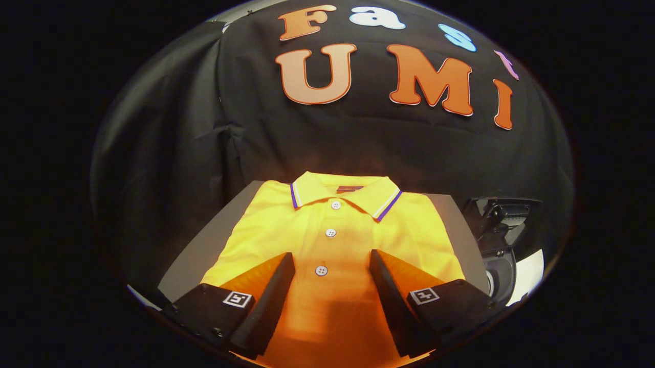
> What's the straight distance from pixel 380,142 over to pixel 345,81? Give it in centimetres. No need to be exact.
31 cm.
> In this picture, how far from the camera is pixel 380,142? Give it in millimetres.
601 mm.
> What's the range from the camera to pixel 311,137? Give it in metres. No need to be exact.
0.65 m.
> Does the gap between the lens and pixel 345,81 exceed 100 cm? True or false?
False.
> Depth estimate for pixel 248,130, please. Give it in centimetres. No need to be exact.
63 cm.
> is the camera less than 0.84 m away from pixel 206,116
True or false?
True.
